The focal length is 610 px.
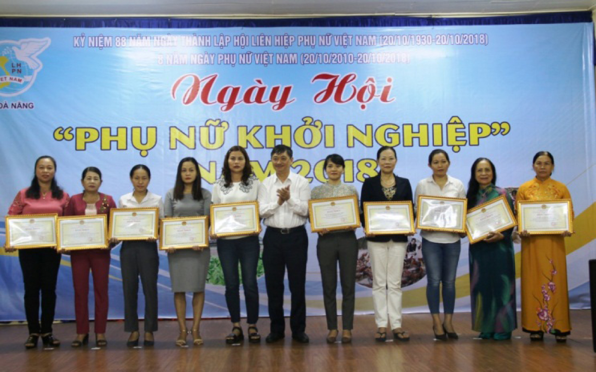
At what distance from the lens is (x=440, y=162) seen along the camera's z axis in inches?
182

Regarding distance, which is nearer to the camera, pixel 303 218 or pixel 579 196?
pixel 303 218

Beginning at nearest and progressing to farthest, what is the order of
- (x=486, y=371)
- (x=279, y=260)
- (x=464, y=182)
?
(x=486, y=371)
(x=279, y=260)
(x=464, y=182)

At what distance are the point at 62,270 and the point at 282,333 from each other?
280 cm

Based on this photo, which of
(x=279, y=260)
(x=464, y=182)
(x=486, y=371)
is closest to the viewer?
(x=486, y=371)

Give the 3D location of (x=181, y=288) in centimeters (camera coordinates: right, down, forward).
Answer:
(-87, 77, 458)

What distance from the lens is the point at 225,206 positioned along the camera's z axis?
14.9 ft

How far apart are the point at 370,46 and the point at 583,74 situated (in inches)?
88.1

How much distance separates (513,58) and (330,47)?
193cm

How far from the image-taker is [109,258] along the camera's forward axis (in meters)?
4.77

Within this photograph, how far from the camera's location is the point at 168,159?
6.32 meters

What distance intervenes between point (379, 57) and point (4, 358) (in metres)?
4.43

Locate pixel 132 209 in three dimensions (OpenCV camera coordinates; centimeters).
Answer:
(-124, 17, 460)

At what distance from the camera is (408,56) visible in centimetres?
645

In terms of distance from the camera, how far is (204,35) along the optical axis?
6430 millimetres

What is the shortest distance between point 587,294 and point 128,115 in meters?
5.08

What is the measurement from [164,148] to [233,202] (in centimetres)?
206

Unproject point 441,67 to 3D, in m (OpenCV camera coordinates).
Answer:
(1.51, -1.25, 6.45)

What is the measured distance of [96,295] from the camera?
468 centimetres

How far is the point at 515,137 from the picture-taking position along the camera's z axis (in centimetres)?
638

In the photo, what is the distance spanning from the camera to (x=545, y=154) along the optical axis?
15.2 ft

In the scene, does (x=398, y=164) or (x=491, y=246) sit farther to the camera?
(x=398, y=164)
